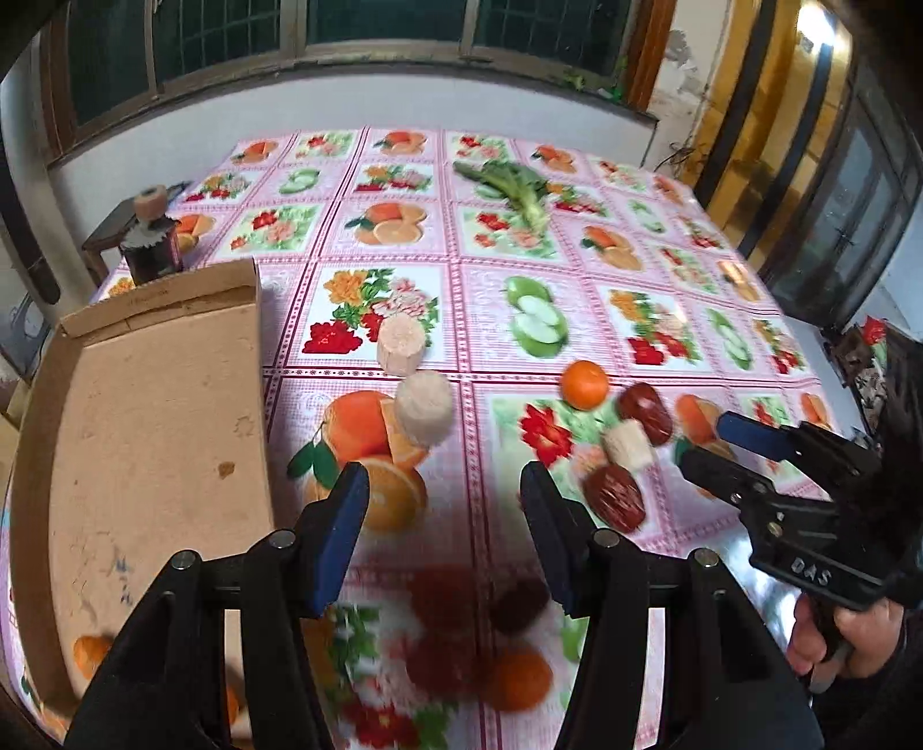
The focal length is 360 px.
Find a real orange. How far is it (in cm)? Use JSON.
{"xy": [584, 384], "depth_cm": 21.0}
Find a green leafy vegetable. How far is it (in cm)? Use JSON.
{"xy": [514, 191], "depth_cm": 36.9}
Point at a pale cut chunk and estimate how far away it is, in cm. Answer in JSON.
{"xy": [627, 443], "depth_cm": 18.6}
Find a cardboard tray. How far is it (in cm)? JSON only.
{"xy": [145, 427], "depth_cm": 16.9}
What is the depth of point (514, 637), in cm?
14.0
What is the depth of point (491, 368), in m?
0.236
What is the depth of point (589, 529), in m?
0.081
